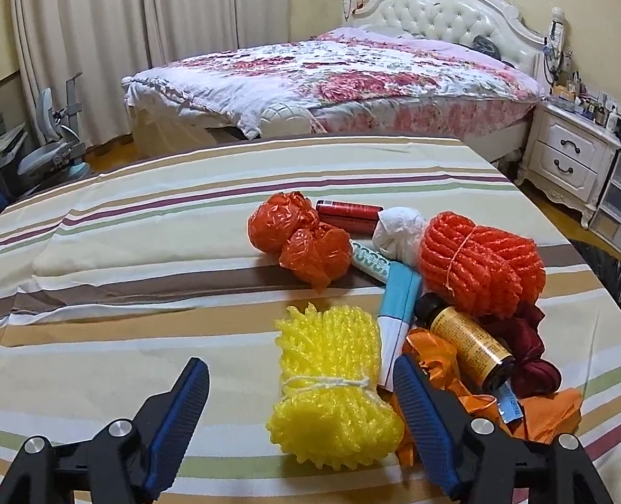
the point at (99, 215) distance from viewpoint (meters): 0.31
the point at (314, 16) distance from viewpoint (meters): 2.71
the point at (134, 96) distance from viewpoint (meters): 1.47
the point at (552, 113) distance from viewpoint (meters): 1.26
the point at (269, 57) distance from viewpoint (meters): 1.16
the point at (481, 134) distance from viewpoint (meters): 1.10
